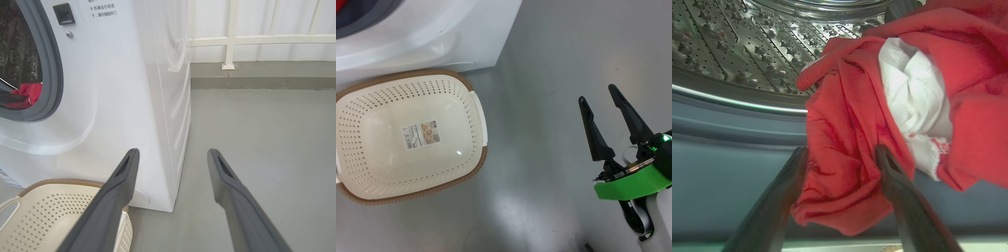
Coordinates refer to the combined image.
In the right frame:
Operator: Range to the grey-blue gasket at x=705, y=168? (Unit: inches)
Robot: 4.3 in.
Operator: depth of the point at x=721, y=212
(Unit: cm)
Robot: The camera is 10.1 cm from the point at x=721, y=212.
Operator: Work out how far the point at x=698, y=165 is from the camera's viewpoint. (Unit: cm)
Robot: Around 10.9 cm.
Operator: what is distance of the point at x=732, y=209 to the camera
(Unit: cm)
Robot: It's 10.3 cm away.
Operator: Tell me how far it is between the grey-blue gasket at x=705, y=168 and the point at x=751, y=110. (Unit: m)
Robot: Looks like 0.054 m.
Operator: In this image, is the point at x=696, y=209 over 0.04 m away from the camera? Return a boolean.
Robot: True
